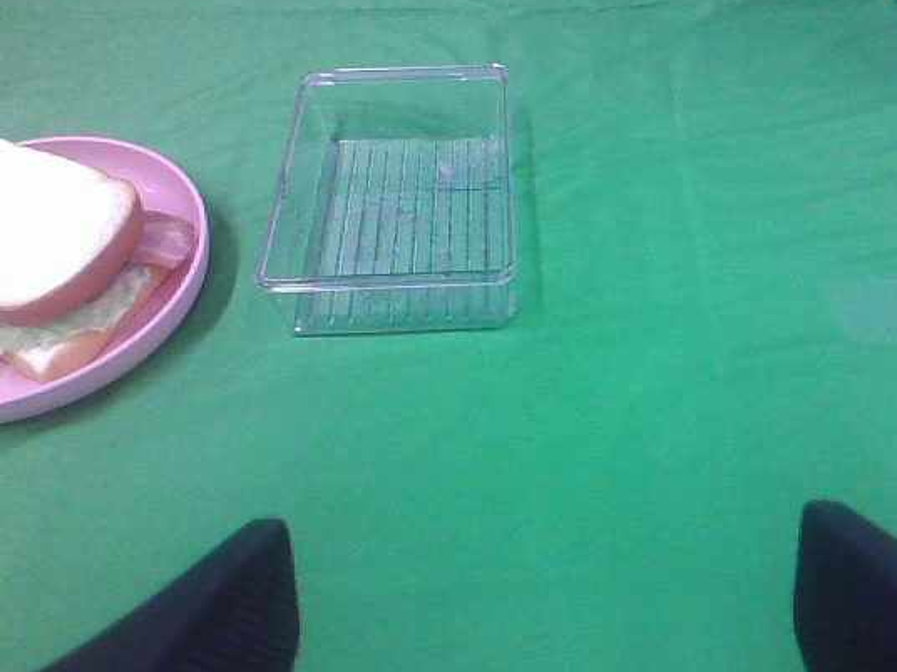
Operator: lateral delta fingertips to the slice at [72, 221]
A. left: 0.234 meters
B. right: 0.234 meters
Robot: A
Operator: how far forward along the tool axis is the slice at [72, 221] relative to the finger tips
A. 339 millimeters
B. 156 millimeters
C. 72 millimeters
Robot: A
